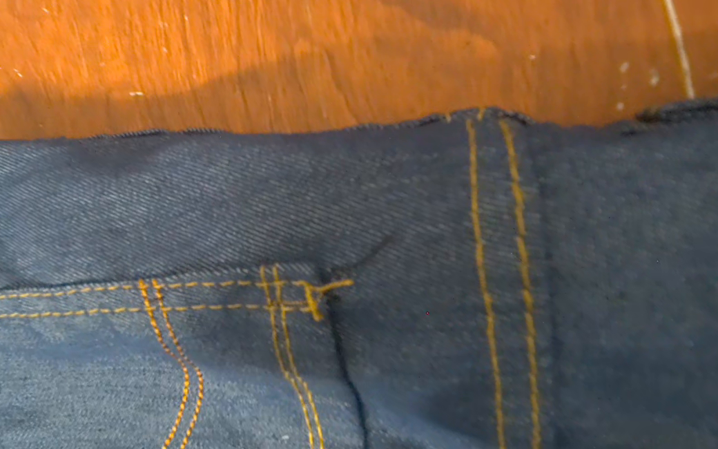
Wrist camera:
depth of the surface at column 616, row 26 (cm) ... 11.7
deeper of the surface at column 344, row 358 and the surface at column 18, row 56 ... surface at column 18, row 56
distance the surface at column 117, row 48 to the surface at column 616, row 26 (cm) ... 13.1
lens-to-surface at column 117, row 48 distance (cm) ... 13.6
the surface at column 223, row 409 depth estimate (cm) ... 12.1
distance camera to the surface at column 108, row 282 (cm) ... 11.7
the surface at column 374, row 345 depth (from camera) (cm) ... 11.3
